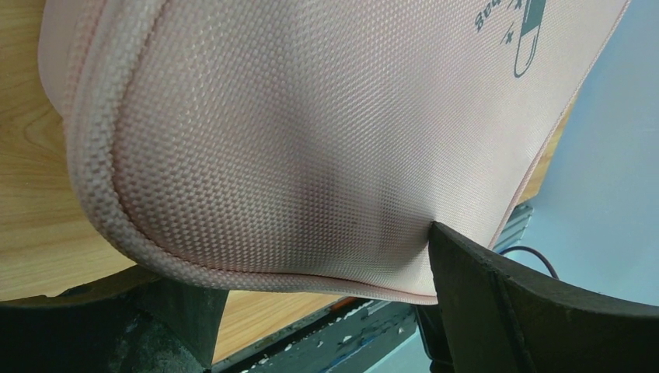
In this image, is the spot at x=531, y=68 over 10 inches away from the camera? Yes or no? -> no
How far away does the spot at x=505, y=149 sit from the point where this was shot? Measure in inches. Use a full sentence. -> Along the camera's viewing axis, the spot at x=505, y=149 is 6.9 inches out.
Which is further into the scene, the spot at x=410, y=288 or the spot at x=210, y=51? Use a full sentence. -> Given the spot at x=410, y=288 and the spot at x=210, y=51, the farther one from the lens is the spot at x=410, y=288.
